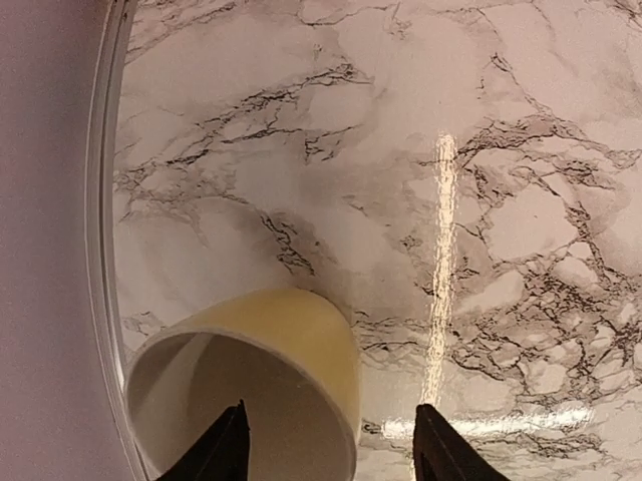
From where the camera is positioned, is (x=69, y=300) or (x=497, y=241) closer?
(x=497, y=241)

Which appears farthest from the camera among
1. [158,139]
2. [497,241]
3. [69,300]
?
[69,300]

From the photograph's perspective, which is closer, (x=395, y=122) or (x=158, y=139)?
(x=395, y=122)

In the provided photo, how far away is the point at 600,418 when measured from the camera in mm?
165

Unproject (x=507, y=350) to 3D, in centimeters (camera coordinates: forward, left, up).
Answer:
(17.2, -10.5, -6.0)

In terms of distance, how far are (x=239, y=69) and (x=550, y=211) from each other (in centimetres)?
20.0

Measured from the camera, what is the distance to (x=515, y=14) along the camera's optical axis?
0.498ft

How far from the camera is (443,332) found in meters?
0.18

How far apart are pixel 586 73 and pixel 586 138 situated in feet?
0.14

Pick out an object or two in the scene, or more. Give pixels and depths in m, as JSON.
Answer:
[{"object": "metal rail", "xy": [105, 200], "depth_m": 0.207}]

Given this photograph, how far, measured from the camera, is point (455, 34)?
0.16 meters

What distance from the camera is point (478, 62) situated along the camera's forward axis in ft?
0.52

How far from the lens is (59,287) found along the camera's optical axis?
0.21m

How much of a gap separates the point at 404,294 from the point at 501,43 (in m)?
0.16

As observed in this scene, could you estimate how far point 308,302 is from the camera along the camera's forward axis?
0.16m

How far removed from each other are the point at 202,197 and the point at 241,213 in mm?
28

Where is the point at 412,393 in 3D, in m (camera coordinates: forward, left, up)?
(0.183, -0.050, -0.086)

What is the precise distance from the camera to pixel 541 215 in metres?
0.16
